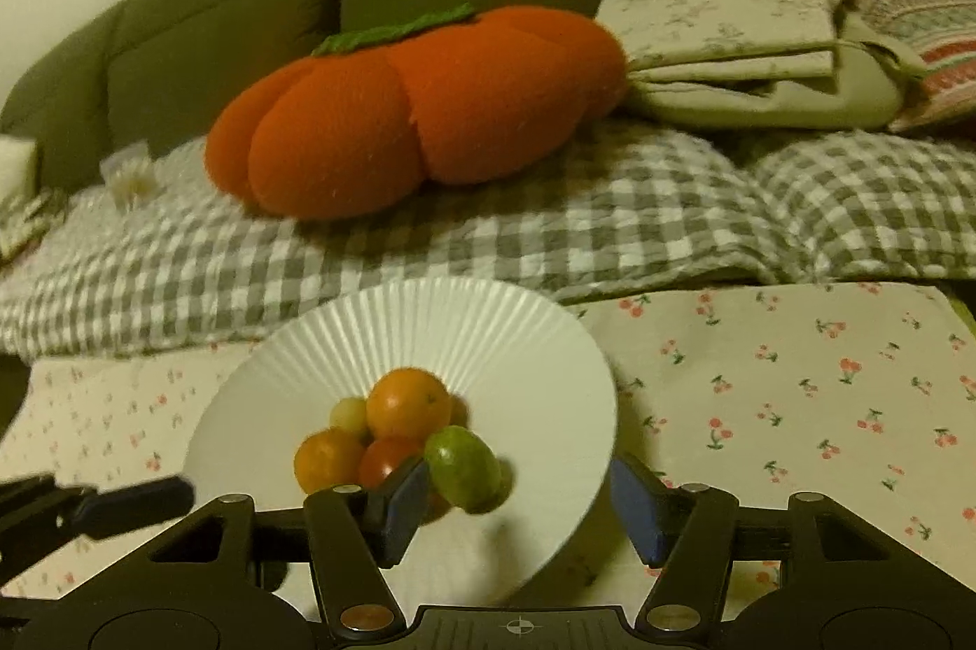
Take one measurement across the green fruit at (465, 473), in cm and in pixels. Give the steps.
True size: about 3.6 cm
Edges: (435, 433), (489, 504)
Size in pixels = sqrt((489 - 435)^2 + (504 - 433)^2) = 89 px
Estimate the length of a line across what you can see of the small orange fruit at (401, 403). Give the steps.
True size: about 4.0 cm
Edges: (366, 401), (451, 406)
Size in pixels = sqrt((451 - 366)^2 + (406 - 401)^2) = 85 px
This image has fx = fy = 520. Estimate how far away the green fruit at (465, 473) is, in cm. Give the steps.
Distance from the camera = focal length * true size / size in pixels = 520 * 3.6 / 89 = 21.0 cm
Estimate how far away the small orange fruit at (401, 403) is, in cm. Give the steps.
Distance from the camera = focal length * true size / size in pixels = 520 * 4.0 / 85 = 24.5 cm
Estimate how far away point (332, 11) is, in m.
0.709
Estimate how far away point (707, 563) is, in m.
0.069
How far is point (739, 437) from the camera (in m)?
0.230
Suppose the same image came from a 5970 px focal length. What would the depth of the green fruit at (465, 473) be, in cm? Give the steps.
Distance from the camera = focal length * true size / size in pixels = 5970 * 3.6 / 89 = 241.5 cm
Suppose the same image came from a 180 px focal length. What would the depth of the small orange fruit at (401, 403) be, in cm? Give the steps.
Distance from the camera = focal length * true size / size in pixels = 180 * 4.0 / 85 = 8.5 cm
